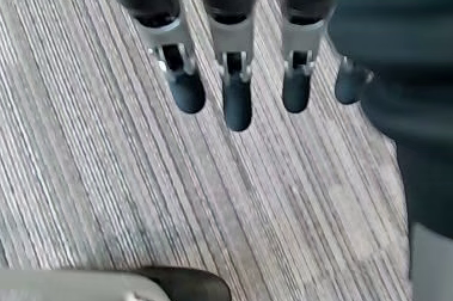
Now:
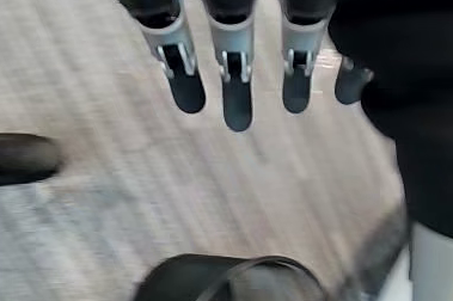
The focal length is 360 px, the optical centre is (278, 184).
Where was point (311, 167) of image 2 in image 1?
out of view
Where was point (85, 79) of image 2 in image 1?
[258, 198]
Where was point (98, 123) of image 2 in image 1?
[267, 250]
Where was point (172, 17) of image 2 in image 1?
on the gripper
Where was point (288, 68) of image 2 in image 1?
on the gripper
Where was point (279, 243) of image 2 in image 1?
out of view
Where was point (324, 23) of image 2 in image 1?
on the gripper
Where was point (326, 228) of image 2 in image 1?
out of view
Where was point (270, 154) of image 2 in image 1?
hidden
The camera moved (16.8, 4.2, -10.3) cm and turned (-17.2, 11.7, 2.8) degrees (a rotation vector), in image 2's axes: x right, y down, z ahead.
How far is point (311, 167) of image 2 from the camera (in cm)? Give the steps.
In image 1: out of view, so can't triangulate
Depth ≈ 80.4 cm
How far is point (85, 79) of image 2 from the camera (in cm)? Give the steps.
In image 1: (258, 198)
Lens distortion: small
Corrected for the turn = (258, 198) rotated by (17.2, -11.7, -2.8) degrees = (178, 89)
Shift in x = 178 - 85 = 93 px
Pixels from centre = 178 - 278 = -100 px
Depth = (focal length · move right - pixels from centre · move ahead) / shift = (360 · 16.8 - (-100) · (-10.3)) / 93 = (6048 - 1030) / 93 = 5018 / 93 = 54.0 cm
